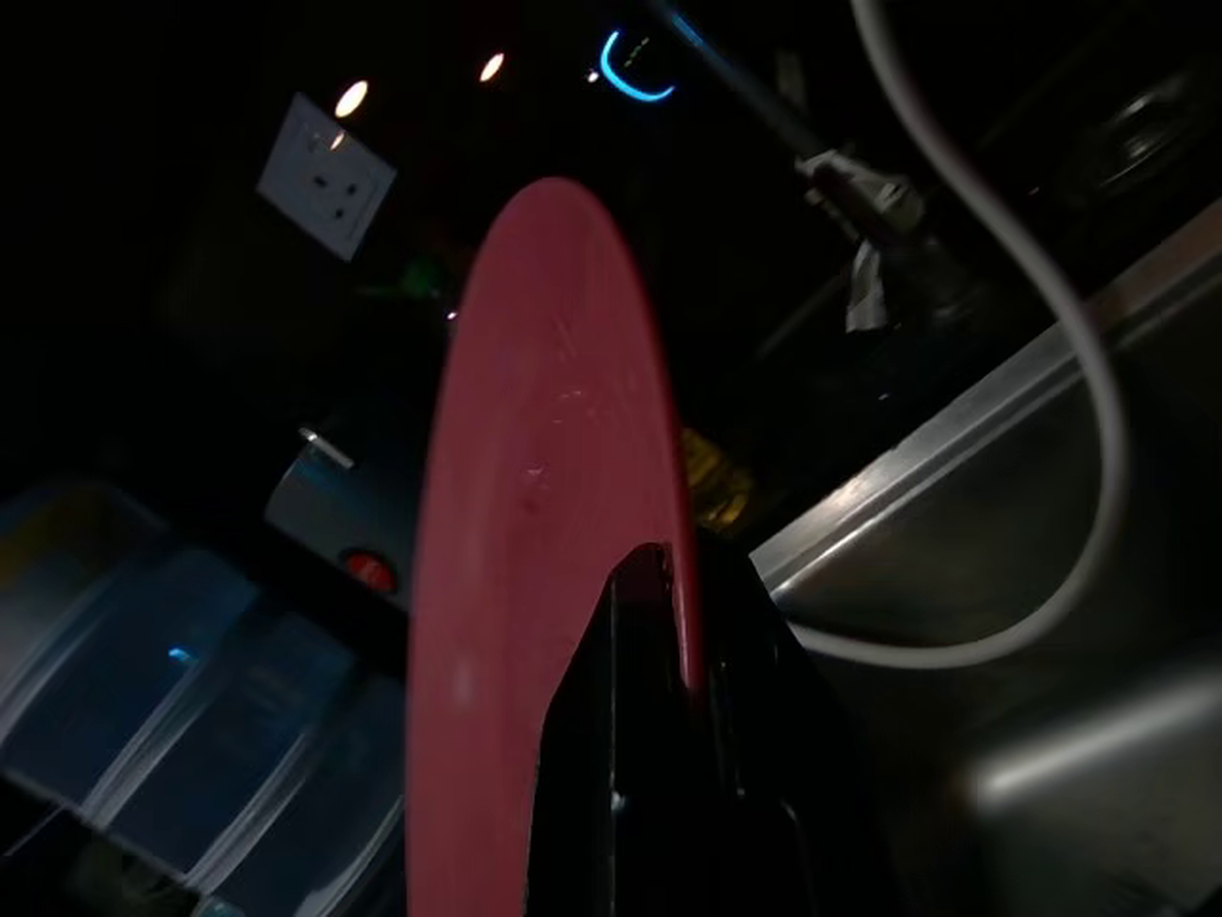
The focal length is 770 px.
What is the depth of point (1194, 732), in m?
0.397
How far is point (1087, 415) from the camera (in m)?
0.365
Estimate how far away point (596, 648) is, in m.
0.079
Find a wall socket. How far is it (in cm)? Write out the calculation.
Pixel: (325, 180)
Opposite edges: (277, 142), (371, 217)
Span in pixels = √((371 - 277)² + (217 - 142)²) = 120 px
Physical span ≈ 8.0 cm
Depth = focal length × physical span / span in pixels = 770 × 8.0 / 120 = 51.3 cm
